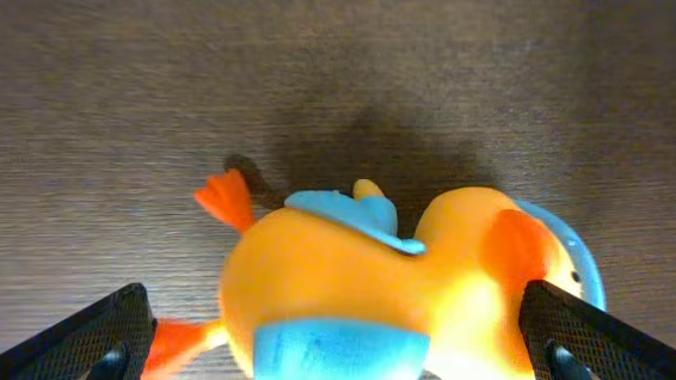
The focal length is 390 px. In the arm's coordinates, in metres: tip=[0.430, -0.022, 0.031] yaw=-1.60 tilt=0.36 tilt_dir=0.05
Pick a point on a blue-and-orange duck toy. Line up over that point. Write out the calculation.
Blue-and-orange duck toy: pixel (354, 302)
Where the gripper would land: (336, 302)
Gap right in the image ≈ 0.004 m
Gap up in the image ≈ 0.001 m
Image right, in the arm's axes = (cos(yaw), sin(yaw)) = (cos(-1.60), sin(-1.60)) = (-0.029, -1.000)
Image up, in the arm's axes = (-sin(yaw), cos(yaw)) = (1.000, -0.029)
Move = gap right * image right + gap up * image up = 0.004 * (-0.029, -1.000) + 0.001 * (1.000, -0.029) = (0.001, -0.004) m
Target = tip + move = (0.430, -0.022) + (0.001, -0.004) = (0.431, -0.026) m
Length of the move = sqrt(0.001^2 + (-0.004)^2) = 0.004 m
Lined up to begin with (within 0.02 m)? 0.004 < 0.02, so yes
